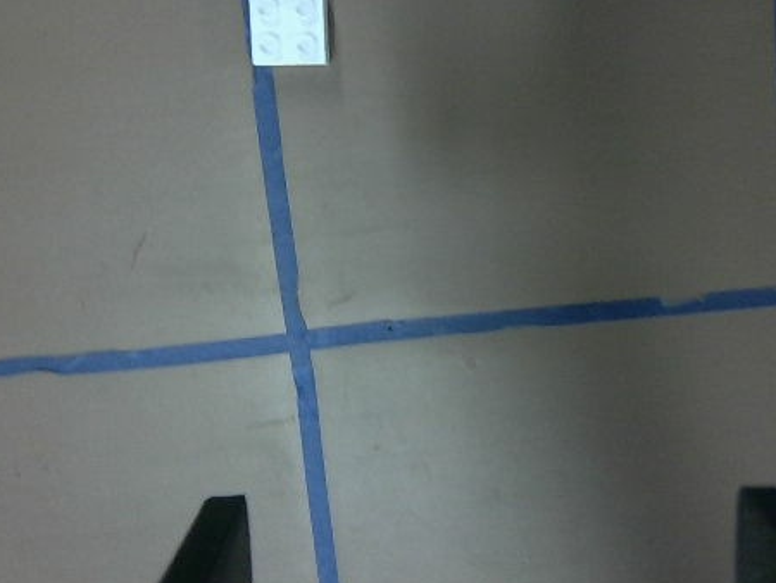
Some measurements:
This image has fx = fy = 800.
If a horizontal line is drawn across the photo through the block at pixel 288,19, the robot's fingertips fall below it.
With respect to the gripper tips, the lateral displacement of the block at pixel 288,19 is 7.3 centimeters left.
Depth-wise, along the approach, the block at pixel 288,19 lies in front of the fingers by 20.0 centimeters.
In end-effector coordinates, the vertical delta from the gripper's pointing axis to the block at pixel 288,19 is 12.3 centimeters up.
